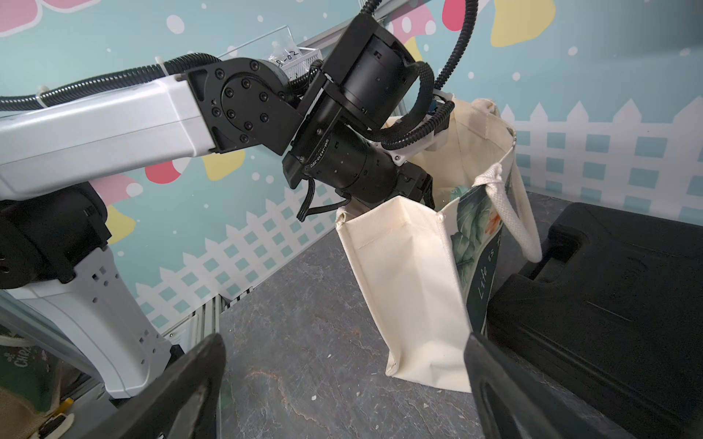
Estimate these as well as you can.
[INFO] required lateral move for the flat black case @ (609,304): right
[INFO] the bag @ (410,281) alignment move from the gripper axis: right 6.7 centimeters; down 8.8 centimeters
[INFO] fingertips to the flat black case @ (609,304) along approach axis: 13.2 centimeters
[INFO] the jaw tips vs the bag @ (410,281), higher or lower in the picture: lower
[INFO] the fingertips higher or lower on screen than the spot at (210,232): lower
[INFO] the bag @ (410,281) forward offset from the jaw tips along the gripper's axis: 14.0 centimeters
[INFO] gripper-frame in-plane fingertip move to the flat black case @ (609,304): right 27.8 centimeters; down 11.0 centimeters
